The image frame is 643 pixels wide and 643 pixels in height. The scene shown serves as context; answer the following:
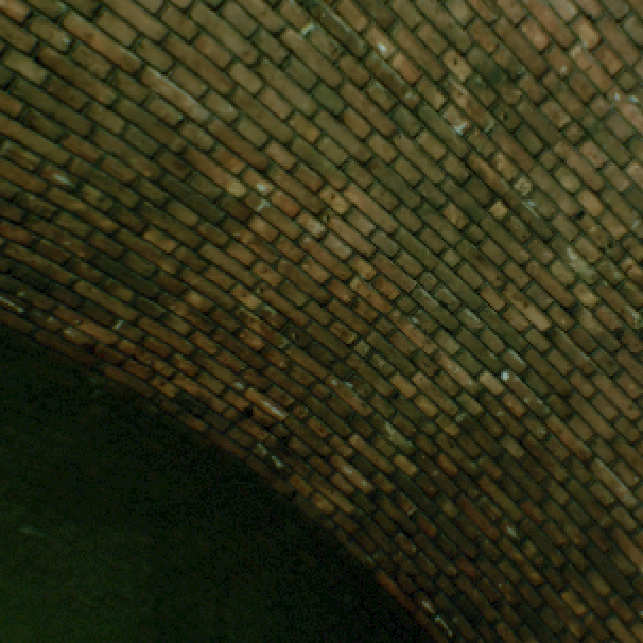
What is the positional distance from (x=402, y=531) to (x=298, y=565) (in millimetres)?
731

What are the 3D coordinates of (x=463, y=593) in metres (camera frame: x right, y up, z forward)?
(0.89, -1.66, 4.10)

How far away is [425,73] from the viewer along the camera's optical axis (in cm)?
329

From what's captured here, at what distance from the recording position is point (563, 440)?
3.77 metres

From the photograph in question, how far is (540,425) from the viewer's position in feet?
12.5

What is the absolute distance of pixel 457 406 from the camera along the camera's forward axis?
3.92 metres

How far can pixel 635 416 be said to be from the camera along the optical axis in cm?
361

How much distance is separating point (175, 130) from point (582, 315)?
2326 mm

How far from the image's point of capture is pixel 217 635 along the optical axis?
4687mm

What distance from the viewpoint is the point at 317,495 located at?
4252 millimetres

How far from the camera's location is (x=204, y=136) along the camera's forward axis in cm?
337

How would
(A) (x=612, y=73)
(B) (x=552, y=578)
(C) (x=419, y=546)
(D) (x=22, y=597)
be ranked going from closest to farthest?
1. (A) (x=612, y=73)
2. (B) (x=552, y=578)
3. (C) (x=419, y=546)
4. (D) (x=22, y=597)

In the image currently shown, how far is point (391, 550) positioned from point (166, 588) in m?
1.51

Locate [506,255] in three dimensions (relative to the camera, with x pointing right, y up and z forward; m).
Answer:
(1.03, 0.36, 3.61)

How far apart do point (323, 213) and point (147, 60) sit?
3.55ft

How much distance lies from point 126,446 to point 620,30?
3566 millimetres

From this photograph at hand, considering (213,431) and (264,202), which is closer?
(264,202)

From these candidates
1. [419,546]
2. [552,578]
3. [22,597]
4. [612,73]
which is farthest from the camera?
[22,597]

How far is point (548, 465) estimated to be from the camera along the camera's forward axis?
382 centimetres

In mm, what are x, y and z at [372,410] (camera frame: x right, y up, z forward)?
(326, -524, 4021)

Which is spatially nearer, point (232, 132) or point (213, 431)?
point (232, 132)

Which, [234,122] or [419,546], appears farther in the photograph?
[419,546]

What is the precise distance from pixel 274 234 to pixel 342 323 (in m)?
0.63
